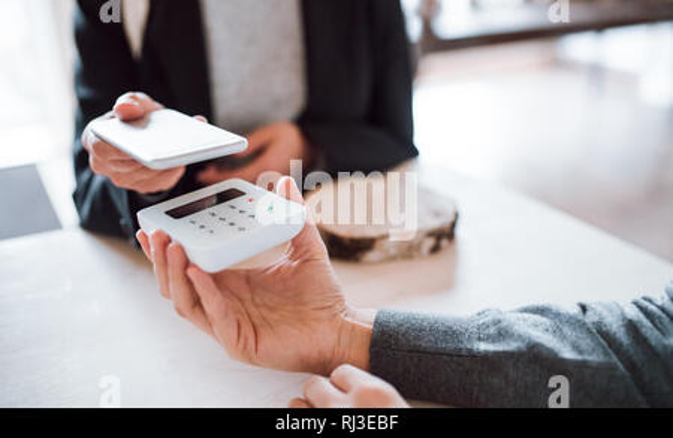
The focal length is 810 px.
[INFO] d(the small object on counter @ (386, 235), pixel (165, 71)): 27.3cm
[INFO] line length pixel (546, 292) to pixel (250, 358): 26.1cm
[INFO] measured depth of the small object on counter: 72.0cm
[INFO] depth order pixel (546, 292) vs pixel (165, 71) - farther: Pixel (165, 71)
